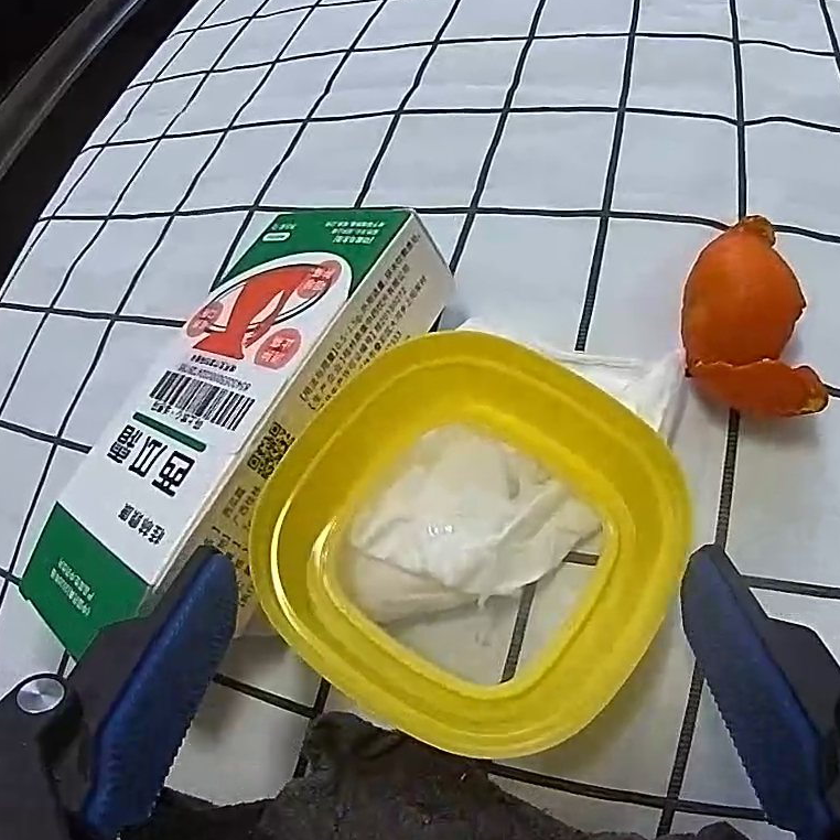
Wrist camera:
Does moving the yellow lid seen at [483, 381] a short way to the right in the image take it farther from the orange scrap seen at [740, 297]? no
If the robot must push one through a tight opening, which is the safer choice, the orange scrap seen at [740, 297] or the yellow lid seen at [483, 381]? the orange scrap
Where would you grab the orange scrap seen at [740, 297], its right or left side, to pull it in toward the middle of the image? left
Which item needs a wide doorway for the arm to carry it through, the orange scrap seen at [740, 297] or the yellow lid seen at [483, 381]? the yellow lid
